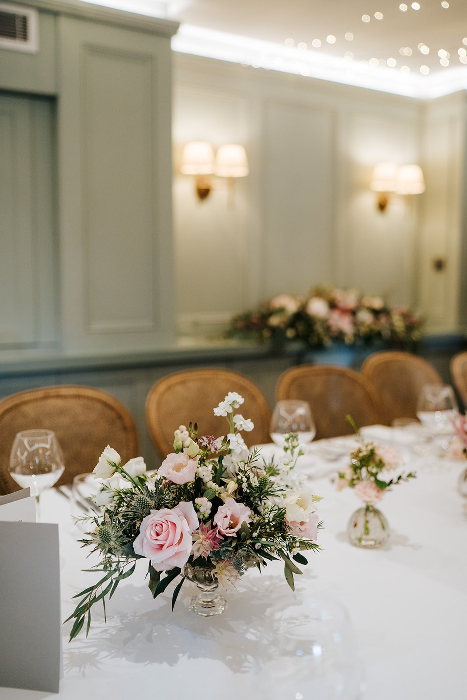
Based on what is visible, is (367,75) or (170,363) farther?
(367,75)

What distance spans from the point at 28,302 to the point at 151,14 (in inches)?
63.5

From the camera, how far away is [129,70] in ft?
9.96

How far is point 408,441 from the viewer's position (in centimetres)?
196

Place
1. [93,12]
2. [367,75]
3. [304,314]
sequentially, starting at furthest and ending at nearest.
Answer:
[367,75], [304,314], [93,12]

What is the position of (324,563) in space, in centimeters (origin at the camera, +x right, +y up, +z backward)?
(16, -38, -112)

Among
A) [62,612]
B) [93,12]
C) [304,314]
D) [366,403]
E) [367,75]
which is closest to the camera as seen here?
[62,612]

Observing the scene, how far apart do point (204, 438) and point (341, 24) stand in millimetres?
2502

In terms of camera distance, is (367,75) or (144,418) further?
(367,75)

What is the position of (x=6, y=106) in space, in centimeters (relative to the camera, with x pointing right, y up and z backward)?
(-105, 112, -289)

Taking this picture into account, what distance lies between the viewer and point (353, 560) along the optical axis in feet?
3.75

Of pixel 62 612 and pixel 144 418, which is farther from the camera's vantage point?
pixel 144 418

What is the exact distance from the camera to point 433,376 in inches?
106

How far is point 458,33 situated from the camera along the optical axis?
229cm

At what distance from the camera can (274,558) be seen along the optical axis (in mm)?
860

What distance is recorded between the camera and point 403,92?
4.58m

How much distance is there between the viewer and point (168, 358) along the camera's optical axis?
10.2 feet

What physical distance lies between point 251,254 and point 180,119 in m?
0.90

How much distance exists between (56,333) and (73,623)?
7.44 ft

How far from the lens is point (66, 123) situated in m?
2.88

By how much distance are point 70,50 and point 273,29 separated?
1.18m

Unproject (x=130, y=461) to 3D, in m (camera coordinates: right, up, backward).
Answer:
(-0.15, -0.16, -0.90)

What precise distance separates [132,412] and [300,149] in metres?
2.13
